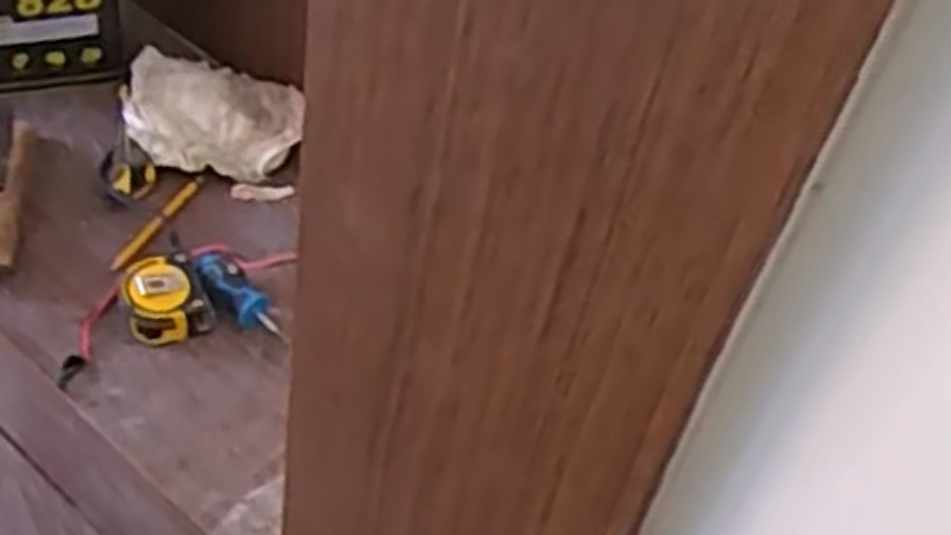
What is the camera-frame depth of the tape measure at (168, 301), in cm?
97.6
